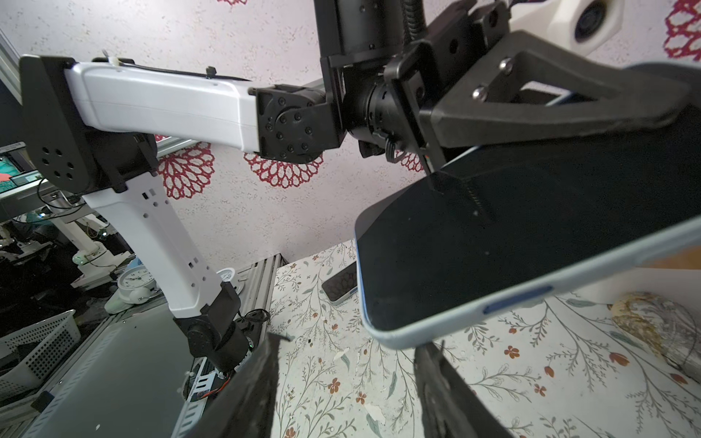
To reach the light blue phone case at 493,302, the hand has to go right.
